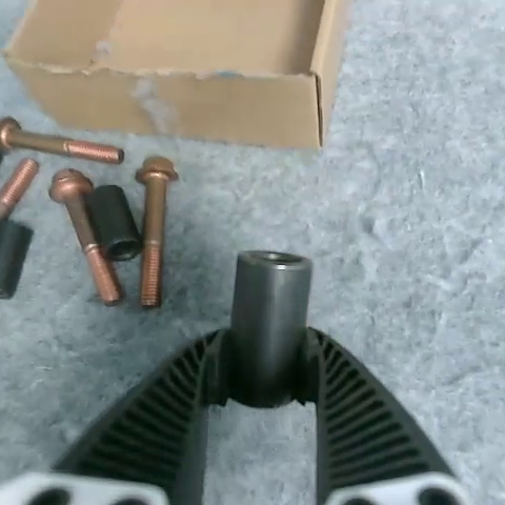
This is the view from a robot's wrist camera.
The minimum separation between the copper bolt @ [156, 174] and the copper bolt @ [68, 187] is 0.3 inches.
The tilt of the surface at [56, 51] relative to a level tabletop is 89°.
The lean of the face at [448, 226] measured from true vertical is 90°.
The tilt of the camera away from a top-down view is 27°.
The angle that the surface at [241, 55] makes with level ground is 0°.
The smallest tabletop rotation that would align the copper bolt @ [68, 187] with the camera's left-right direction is 70°.
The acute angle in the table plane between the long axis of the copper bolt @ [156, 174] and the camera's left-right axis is 87°.
